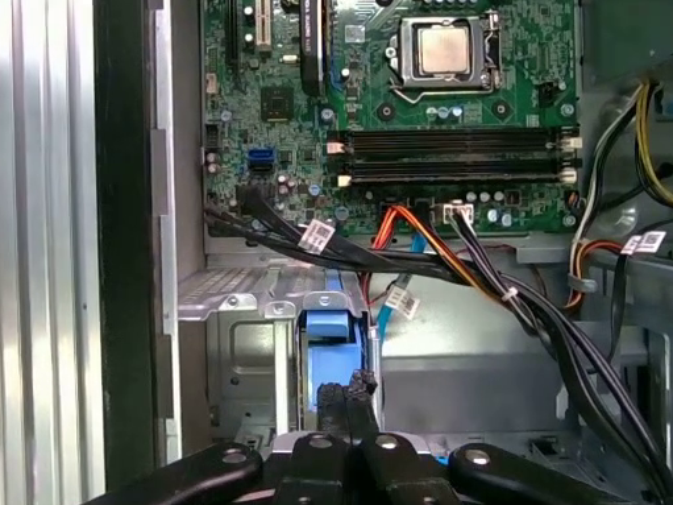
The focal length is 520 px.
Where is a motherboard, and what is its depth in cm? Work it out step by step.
Location: (389, 24)
Edge pixels: (203, 56), (577, 56)
Span in the image = 577 - 203 = 374 px
Actual span: about 24.6 cm
Depth = focal length * actual span / span in the image = 520 * 24.6 / 374 = 34.2 cm
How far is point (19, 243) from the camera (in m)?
0.362
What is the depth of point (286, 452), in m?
0.114
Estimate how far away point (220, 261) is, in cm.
35.6
